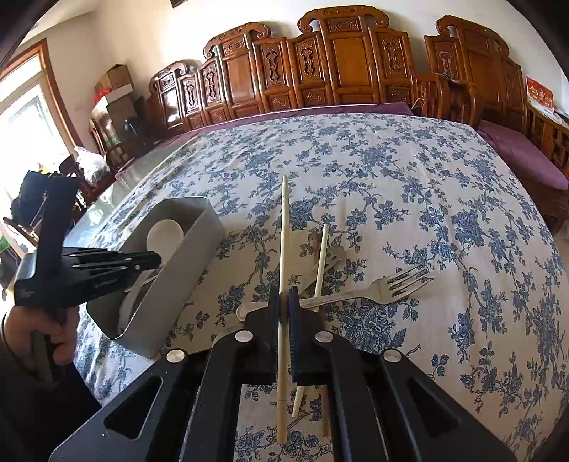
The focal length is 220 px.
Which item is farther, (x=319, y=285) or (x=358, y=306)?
(x=319, y=285)

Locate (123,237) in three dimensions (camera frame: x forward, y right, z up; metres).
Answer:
(0.371, -0.334, 0.004)

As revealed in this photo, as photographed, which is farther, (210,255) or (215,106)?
(215,106)

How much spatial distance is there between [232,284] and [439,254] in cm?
22.9

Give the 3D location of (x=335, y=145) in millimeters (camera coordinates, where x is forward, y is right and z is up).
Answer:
(408, 105, 192)

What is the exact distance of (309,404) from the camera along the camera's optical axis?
133mm

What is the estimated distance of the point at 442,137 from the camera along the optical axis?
364 millimetres

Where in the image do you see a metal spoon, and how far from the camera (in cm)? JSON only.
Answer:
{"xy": [331, 259], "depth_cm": 22.4}

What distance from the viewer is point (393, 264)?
0.658 ft

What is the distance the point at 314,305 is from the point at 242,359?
5.04 inches

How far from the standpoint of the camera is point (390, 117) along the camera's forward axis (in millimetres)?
484

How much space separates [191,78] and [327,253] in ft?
5.735

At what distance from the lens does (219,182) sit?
0.408 metres

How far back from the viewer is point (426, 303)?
0.532 feet

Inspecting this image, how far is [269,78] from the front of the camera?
1.080m

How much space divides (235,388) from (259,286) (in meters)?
0.167

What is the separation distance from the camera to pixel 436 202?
9.44 inches

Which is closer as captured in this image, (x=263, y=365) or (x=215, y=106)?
(x=263, y=365)

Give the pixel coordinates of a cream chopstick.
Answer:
(283, 231)

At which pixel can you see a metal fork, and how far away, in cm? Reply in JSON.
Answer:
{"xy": [388, 288], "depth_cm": 18.5}
